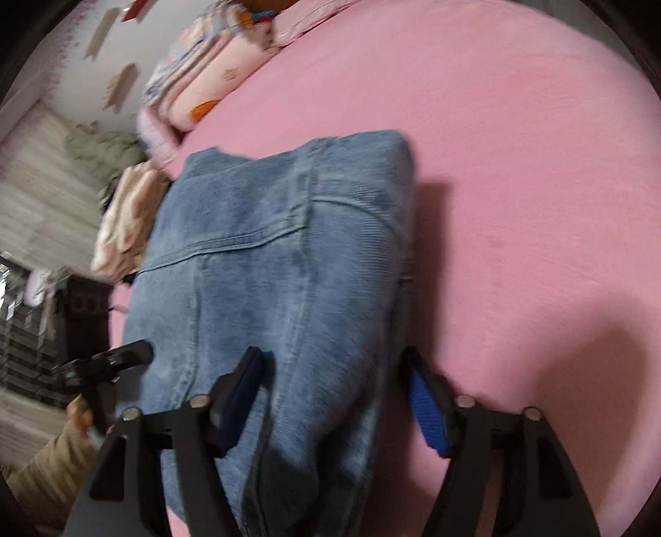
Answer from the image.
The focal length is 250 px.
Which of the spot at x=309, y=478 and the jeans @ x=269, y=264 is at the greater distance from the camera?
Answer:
The jeans @ x=269, y=264
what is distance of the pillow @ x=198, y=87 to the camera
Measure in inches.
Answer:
29.5 in
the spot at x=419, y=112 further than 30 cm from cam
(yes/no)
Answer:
No
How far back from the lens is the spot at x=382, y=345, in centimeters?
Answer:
8.7 cm
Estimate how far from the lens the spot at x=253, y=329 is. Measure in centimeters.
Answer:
10.9 cm
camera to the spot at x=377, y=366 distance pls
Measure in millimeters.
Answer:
85 mm
